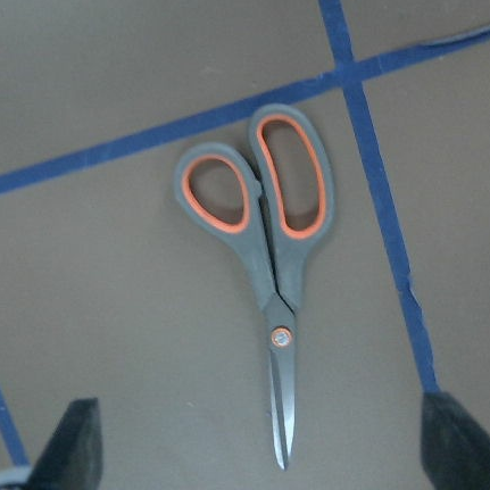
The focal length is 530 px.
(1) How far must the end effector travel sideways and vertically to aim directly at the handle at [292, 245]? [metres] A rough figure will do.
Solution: right by 0.02, up by 0.03
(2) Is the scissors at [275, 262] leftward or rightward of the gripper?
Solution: right
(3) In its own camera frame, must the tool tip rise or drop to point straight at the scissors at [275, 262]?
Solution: up
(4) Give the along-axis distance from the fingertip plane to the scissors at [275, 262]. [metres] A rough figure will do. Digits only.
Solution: 0.11
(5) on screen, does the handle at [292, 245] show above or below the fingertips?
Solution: above
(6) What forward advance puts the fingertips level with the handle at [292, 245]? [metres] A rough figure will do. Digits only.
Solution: 0.11
